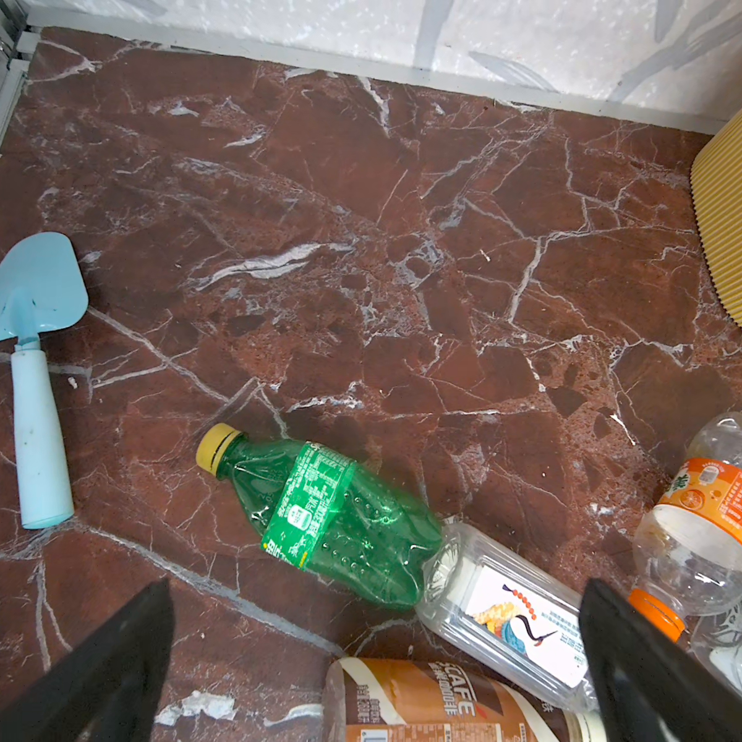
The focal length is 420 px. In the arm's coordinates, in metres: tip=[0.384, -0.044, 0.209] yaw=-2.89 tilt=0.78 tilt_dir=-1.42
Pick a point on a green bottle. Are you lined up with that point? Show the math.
Green bottle: at (331, 520)
Where the gripper would land if lowered vertically: (345, 550)
Gap right in the picture ~ -0.008 m
Gap up in the picture ~ 0.016 m
Picture right, in the arm's axes = (cos(yaw), sin(yaw)) = (cos(-2.89), sin(-2.89)) = (-0.969, -0.249)
Picture up, in the arm's axes = (-sin(yaw), cos(yaw)) = (0.249, -0.969)
Move = gap right * picture right + gap up * picture up = -0.008 * (-0.969, -0.249) + 0.016 * (0.249, -0.969) = (0.012, -0.014) m
Goal = tip + move = (0.384, -0.044) + (0.012, -0.014) = (0.396, -0.058) m
Distance to move = sqrt(0.012**2 + (-0.014)**2) = 0.018 m
Lined up (within 0.02 m)? 0.018 < 0.02, so yes
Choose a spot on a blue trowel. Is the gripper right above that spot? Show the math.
Blue trowel: at (33, 359)
Where the gripper would land if lowered vertically: (345, 550)
Gap right in the picture ~ -0.200 m
Gap up in the picture ~ 0.107 m
Picture right, in the arm's axes = (cos(yaw), sin(yaw)) = (cos(-2.89), sin(-2.89)) = (-0.969, -0.249)
Picture up, in the arm's axes = (-sin(yaw), cos(yaw)) = (0.249, -0.969)
Move = gap right * picture right + gap up * picture up = -0.200 * (-0.969, -0.249) + 0.107 * (0.249, -0.969) = (0.220, -0.054) m
Goal = tip + move = (0.384, -0.044) + (0.220, -0.054) = (0.604, -0.098) m
Distance to move = sqrt(0.220**2 + (-0.054)**2) = 0.227 m
Lined up (within 0.02 m)? 0.227 >= 0.02, so no
